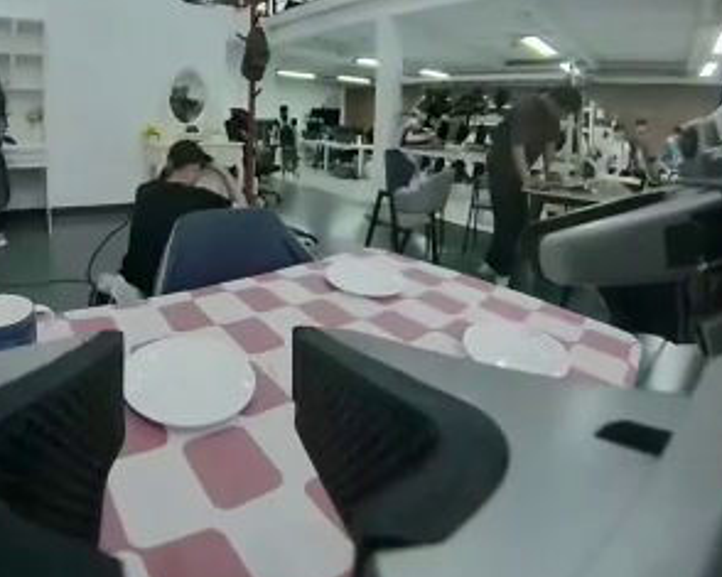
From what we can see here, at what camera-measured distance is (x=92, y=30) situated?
2.118 meters

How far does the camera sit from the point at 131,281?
52.90 inches

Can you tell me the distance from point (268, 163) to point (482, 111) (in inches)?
100.69

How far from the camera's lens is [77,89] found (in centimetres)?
224.3

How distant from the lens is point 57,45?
1.928m

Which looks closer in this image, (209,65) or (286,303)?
(286,303)

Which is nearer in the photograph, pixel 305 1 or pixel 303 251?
pixel 303 251

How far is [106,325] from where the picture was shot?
1.522ft

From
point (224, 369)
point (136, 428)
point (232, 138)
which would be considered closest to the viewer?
point (136, 428)

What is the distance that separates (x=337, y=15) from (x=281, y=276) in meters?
4.993

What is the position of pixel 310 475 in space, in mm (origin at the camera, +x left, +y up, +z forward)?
(36, -174, 357)

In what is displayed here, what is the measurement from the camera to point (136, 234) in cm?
133.3

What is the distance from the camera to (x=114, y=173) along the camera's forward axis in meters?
2.863

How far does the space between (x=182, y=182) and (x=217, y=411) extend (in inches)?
50.90

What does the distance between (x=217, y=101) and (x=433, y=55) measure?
10.886 feet

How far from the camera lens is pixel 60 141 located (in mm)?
2314

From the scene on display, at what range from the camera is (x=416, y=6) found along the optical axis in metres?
3.603

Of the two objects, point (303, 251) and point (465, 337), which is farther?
point (303, 251)

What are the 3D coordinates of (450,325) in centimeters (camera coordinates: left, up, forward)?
(-14.2, -6.0, 65.3)

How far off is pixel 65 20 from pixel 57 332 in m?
3.396

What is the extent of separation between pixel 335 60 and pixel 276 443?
6.300 m

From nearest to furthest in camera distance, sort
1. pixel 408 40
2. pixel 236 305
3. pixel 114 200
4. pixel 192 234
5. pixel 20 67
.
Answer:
pixel 236 305
pixel 192 234
pixel 20 67
pixel 114 200
pixel 408 40

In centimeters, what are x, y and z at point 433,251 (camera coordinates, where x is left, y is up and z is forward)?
(-51.9, 25.0, 284.3)
